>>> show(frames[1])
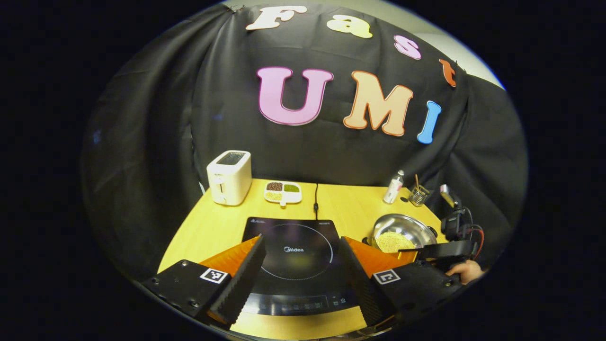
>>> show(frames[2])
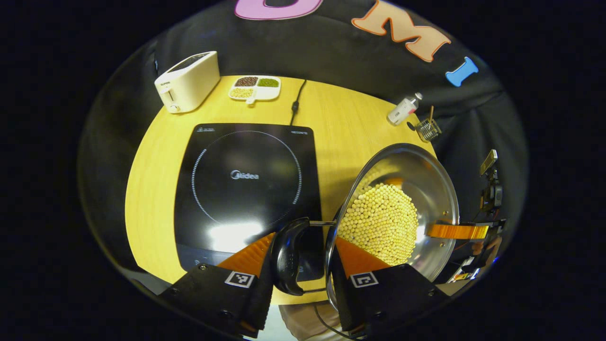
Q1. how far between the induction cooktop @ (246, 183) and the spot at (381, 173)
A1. The induction cooktop @ (246, 183) and the spot at (381, 173) sit about 21.6 centimetres from each other.

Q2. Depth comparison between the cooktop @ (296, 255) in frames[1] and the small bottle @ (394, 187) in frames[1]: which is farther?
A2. Between the cooktop @ (296, 255) in frames[1] and the small bottle @ (394, 187) in frames[1], the one lying at greater depth is the small bottle.

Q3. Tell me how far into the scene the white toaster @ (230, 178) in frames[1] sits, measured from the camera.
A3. The white toaster @ (230, 178) in frames[1] sits 45.6 centimetres from the camera.

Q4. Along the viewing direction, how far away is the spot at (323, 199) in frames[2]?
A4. The camera is separated from the spot at (323, 199) in frames[2] by 30.9 centimetres.

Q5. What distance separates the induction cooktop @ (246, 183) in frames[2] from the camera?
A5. The depth of the induction cooktop @ (246, 183) in frames[2] is 24.4 centimetres.

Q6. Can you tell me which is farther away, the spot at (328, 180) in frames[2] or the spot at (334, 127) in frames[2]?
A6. In terms of distance to the camera, between the spot at (328, 180) in frames[2] and the spot at (334, 127) in frames[2] the larger belongs to the spot at (334, 127) in frames[2].

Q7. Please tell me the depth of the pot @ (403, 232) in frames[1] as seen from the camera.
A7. The pot @ (403, 232) in frames[1] appears at a camera distance of 42.2 centimetres.

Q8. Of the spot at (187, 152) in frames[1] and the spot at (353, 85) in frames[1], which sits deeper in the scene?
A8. For the spot at (187, 152) in frames[1] versus the spot at (353, 85) in frames[1], the deeper object is the spot at (187, 152) in frames[1].

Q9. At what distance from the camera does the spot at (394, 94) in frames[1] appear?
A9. In camera coordinates, the spot at (394, 94) in frames[1] has a depth of 52.9 centimetres.

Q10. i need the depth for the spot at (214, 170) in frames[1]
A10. Looking through the camera, the spot at (214, 170) in frames[1] is about 44.5 centimetres away.

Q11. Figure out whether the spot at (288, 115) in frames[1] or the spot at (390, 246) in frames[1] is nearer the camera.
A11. The spot at (390, 246) in frames[1] and the spot at (288, 115) in frames[1] differ in depth, and the closer of them is the spot at (390, 246) in frames[1].

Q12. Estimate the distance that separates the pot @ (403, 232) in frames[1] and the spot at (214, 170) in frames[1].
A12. Measured point to point, the pot @ (403, 232) in frames[1] and the spot at (214, 170) in frames[1] are 70.8 centimetres apart.

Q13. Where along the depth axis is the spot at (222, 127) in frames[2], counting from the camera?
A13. The photo places the spot at (222, 127) in frames[2] at a depth of 27.2 centimetres.

